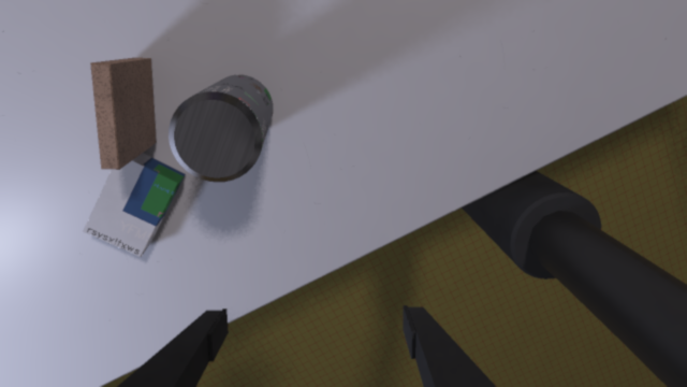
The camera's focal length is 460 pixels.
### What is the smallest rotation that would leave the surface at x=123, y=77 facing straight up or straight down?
90°

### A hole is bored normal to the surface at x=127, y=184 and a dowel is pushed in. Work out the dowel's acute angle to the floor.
90°

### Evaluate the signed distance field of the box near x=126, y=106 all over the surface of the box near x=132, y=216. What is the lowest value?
0.8cm

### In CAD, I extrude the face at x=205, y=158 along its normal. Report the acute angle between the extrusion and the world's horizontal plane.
90°

